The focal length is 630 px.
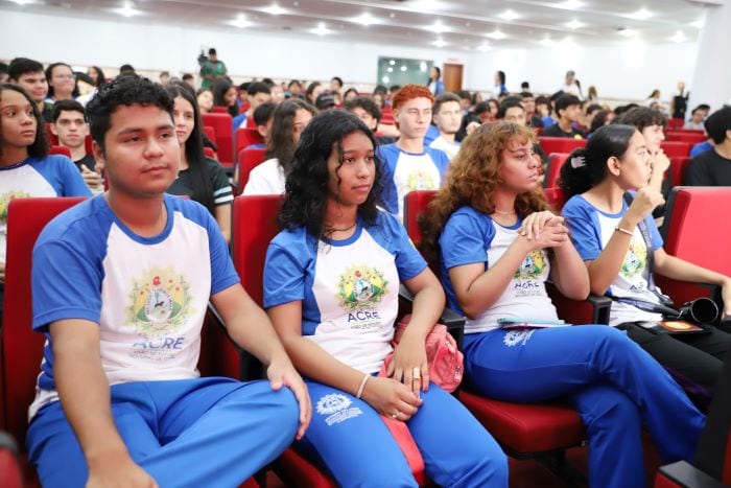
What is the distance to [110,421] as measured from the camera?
1099mm

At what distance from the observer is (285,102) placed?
9.86ft

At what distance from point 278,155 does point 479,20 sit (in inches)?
519

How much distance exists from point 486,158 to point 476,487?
3.13 ft

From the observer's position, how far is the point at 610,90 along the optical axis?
1966 cm

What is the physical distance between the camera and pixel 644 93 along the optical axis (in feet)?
61.5

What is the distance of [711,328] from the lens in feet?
6.44

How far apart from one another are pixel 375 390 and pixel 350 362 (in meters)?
0.13

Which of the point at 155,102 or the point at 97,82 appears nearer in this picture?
the point at 155,102

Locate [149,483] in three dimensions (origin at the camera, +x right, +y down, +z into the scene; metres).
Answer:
(-0.35, 0.39, 1.03)

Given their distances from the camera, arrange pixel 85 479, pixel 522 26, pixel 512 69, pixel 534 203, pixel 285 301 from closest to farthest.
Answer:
pixel 85 479 → pixel 285 301 → pixel 534 203 → pixel 522 26 → pixel 512 69

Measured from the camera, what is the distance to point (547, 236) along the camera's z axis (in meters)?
1.73

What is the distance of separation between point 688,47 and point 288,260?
1902cm

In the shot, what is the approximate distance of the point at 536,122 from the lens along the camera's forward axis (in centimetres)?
717

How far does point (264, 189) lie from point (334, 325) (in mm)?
1275

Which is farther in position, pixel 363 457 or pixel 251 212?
pixel 251 212

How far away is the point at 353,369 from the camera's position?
1490mm

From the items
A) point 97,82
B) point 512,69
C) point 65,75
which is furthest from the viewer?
point 512,69

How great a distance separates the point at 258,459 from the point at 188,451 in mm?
137

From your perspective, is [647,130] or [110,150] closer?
[110,150]

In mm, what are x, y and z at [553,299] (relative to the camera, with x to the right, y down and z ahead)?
(614, 180, 2049)

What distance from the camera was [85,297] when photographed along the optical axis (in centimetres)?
120

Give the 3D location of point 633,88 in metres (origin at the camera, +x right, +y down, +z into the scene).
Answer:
(8.11, -4.71, 19.05)
